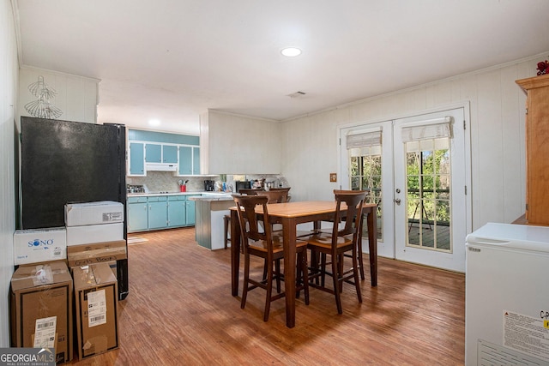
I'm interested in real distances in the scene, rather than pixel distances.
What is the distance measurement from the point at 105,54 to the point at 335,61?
7.70ft

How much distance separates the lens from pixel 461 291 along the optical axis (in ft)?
9.61

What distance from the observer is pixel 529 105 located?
6.64ft

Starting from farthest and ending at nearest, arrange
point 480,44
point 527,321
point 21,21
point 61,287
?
point 480,44
point 21,21
point 61,287
point 527,321

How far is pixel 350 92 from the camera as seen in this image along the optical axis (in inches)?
161

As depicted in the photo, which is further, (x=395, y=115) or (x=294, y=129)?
(x=294, y=129)

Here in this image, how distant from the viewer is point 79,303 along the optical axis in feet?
6.13

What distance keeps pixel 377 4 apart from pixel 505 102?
2149 millimetres

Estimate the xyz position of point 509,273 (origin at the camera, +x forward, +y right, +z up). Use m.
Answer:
(1.50, 1.25, -0.48)

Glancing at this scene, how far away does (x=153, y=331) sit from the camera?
224 cm

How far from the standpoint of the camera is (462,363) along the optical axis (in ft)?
5.90

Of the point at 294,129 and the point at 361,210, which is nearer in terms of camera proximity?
the point at 361,210

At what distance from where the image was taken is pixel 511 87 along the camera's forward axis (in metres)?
3.10

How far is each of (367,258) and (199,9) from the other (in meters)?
3.69

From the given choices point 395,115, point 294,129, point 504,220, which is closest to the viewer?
point 504,220

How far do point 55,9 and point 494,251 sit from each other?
334 centimetres

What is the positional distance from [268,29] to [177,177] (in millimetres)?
5947

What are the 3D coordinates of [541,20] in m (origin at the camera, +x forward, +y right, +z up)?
(2.28, 2.15, 1.31)

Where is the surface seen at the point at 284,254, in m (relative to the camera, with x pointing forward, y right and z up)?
(2.33, 0.08, -0.59)

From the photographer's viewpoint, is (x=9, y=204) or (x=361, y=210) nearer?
(x=9, y=204)

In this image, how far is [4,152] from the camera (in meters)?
1.69

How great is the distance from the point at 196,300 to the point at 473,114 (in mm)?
3769

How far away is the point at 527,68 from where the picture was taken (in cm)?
300
